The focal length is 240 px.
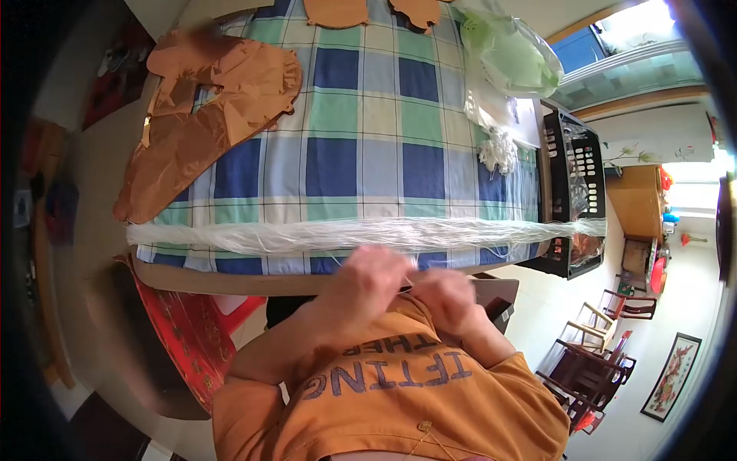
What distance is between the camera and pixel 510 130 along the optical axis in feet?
1.363

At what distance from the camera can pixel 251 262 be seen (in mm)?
308

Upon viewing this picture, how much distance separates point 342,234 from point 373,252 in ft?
0.290

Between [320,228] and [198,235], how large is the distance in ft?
0.605

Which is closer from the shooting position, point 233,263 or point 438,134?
point 233,263

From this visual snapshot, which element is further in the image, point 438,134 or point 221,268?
point 438,134

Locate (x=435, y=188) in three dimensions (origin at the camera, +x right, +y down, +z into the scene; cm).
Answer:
(10.1, -6.6, 37.9)

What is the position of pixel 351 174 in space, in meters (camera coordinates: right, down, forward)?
(-0.034, -0.080, 0.346)

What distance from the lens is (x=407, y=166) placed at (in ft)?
1.201

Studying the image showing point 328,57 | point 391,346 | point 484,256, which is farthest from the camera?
point 484,256

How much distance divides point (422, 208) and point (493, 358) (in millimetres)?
281

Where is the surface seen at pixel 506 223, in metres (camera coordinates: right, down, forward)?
(0.259, -0.010, 0.413)

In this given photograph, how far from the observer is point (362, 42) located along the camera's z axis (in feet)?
1.084

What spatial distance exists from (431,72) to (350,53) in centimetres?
15.5

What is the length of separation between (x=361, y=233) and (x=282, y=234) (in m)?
0.112

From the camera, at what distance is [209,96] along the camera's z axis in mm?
269

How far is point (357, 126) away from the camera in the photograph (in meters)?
0.341

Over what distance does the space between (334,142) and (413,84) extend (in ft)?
0.595

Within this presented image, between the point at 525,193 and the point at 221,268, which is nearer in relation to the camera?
the point at 221,268

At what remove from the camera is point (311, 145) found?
325 millimetres

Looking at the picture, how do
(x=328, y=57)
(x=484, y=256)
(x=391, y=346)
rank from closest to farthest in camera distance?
1. (x=391, y=346)
2. (x=328, y=57)
3. (x=484, y=256)

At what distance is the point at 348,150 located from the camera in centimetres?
34.2

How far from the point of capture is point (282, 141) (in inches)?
12.21
